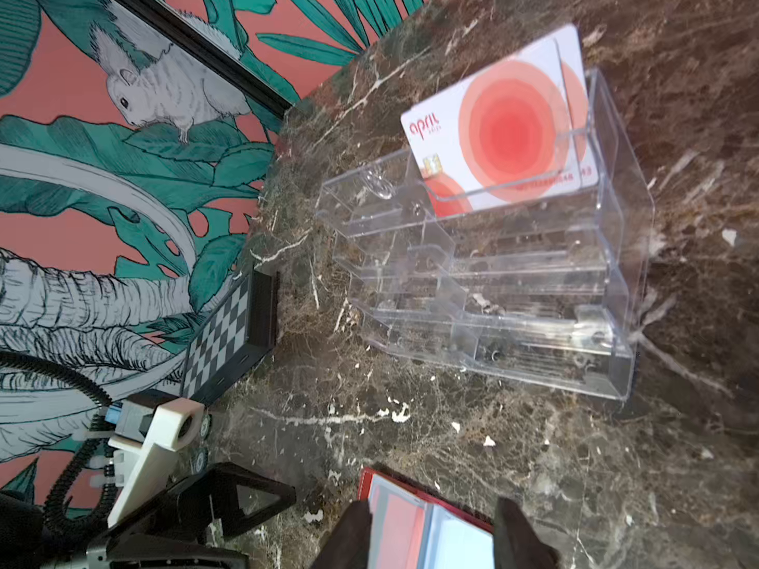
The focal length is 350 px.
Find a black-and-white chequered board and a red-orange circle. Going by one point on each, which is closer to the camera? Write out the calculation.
Black-and-white chequered board: pixel (232, 342), depth ≈ 48.5 cm
Red-orange circle: pixel (513, 110), depth ≈ 14.9 cm
Compare the depths: 14.9 < 48.5
Closer: red-orange circle
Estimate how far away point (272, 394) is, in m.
0.45
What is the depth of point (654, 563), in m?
0.16
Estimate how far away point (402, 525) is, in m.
0.24
